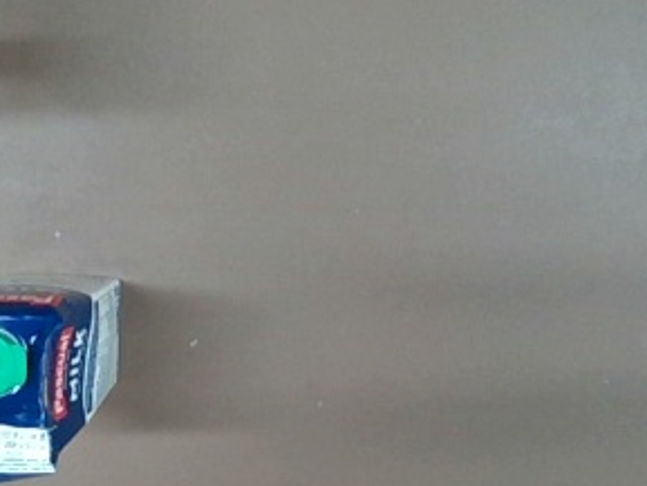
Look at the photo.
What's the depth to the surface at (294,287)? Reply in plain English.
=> Along the camera's viewing axis, the surface at (294,287) is 58.1 cm out.
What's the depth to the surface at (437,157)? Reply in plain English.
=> Along the camera's viewing axis, the surface at (437,157) is 58.9 cm out.
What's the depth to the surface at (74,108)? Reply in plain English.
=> Along the camera's viewing axis, the surface at (74,108) is 55.6 cm out.
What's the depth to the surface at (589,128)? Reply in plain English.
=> Along the camera's viewing axis, the surface at (589,128) is 60.1 cm out.
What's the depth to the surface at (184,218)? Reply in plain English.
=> Along the camera's viewing axis, the surface at (184,218) is 56.9 cm out.
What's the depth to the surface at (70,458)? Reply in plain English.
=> Along the camera's viewing axis, the surface at (70,458) is 56.7 cm out.
